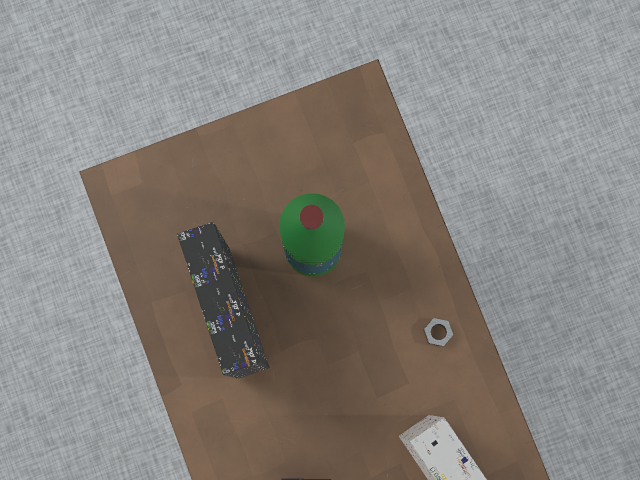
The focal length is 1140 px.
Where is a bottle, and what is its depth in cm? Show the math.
Location: (312, 234)
Edge pixels: (280, 235), (343, 235)
Apparent size = 343 - 280 = 63 px
Actual size ≈ 8.4 cm
Depth = focal length · actual size / apparent size = 1140 · 8.4 / 63 = 152.0 cm
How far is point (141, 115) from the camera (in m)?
2.66
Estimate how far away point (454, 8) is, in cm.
269.5
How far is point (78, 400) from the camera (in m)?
2.57
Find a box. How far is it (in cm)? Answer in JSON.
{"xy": [223, 301], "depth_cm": 146.3}
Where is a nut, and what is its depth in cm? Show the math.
Location: (447, 332)
Edge pixels: (428, 343), (447, 321)
Apparent size = √((447 - 428)² + (343 - 321)²) = 29 px
Actual size ≈ 4.4 cm
Depth = focal length · actual size / apparent size = 1140 · 4.4 / 29 = 173.0 cm
